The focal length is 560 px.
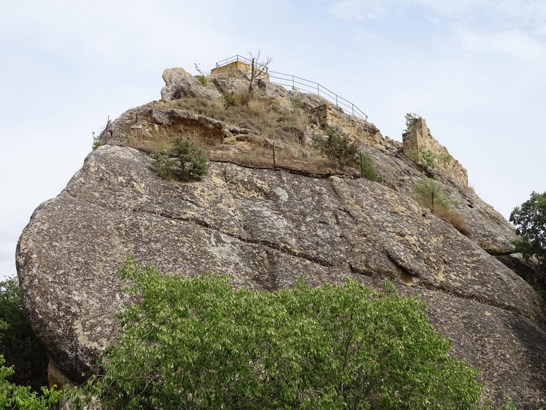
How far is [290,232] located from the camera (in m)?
15.6

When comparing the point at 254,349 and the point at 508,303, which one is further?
the point at 508,303

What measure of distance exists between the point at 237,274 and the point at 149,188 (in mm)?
4321

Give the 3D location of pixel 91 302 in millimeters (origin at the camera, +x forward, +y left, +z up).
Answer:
(10820, 3514, -1886)

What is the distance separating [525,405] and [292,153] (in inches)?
530

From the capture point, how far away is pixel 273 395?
349 inches

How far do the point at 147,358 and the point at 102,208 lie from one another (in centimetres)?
645

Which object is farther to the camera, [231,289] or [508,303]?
[508,303]

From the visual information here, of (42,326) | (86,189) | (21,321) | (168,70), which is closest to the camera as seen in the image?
(42,326)

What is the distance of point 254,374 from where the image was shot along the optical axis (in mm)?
8602

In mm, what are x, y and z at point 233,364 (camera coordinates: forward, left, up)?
(8438, 604, -2410)

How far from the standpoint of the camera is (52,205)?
13.4 m

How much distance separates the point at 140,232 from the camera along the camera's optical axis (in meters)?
13.5

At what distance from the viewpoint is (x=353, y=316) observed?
9461 mm

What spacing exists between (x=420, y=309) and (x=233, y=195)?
8126 millimetres

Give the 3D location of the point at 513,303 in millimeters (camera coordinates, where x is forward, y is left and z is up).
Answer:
(15570, -6713, -2752)

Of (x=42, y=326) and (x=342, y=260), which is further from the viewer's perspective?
(x=342, y=260)

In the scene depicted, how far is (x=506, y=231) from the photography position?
2441 centimetres

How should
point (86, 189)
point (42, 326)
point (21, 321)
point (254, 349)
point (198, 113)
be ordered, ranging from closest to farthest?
point (254, 349)
point (42, 326)
point (86, 189)
point (21, 321)
point (198, 113)

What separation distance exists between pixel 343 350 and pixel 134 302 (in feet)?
14.4

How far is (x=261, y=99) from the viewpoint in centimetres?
2942

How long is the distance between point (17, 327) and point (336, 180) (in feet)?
38.4

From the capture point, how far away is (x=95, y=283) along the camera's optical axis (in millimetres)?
11297
